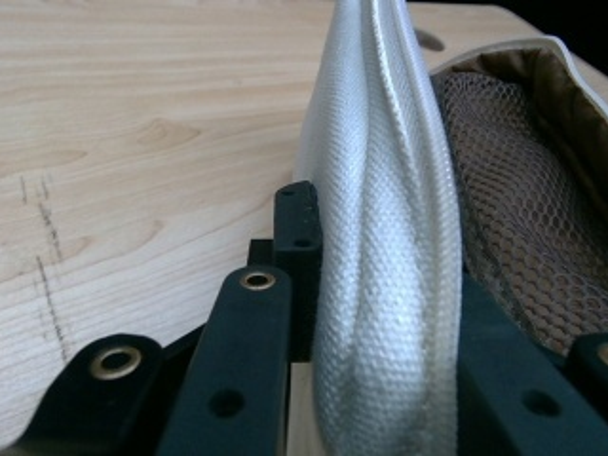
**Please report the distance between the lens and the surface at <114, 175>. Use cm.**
about 21.4cm

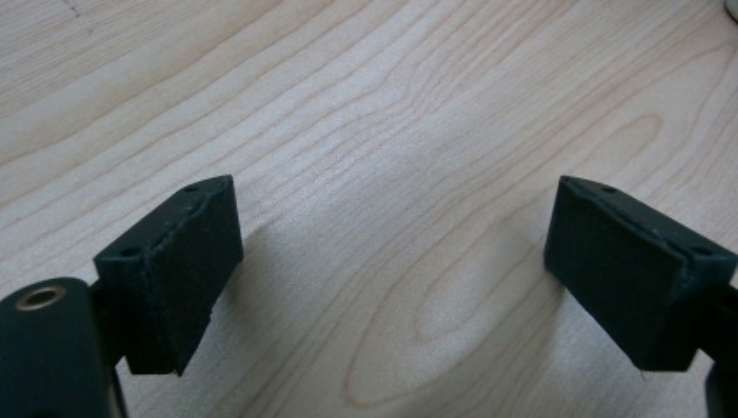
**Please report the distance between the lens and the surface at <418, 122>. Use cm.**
about 11.7cm

